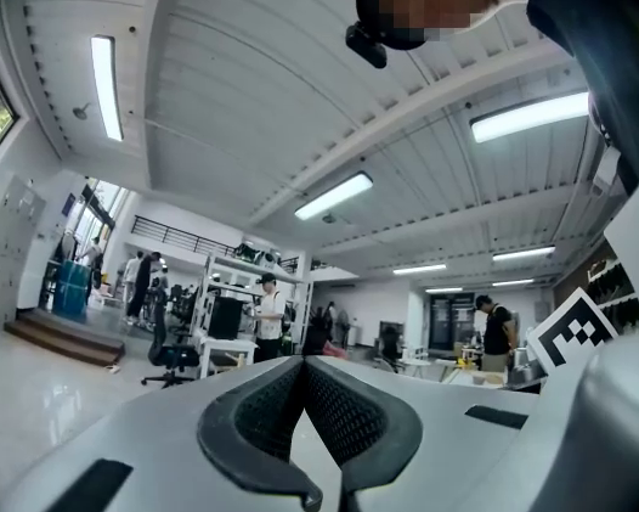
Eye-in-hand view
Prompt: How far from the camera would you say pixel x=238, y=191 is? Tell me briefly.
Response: The camera sees pixel x=238, y=191 at a depth of 261 cm.

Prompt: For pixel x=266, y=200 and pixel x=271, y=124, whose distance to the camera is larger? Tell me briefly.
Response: Of pixel x=266, y=200 and pixel x=271, y=124, the one farther from the camera is pixel x=266, y=200.

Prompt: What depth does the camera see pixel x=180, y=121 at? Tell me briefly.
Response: The camera sees pixel x=180, y=121 at a depth of 139 cm.

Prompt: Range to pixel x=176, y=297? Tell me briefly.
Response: The distance from the camera to pixel x=176, y=297 is 513 cm.

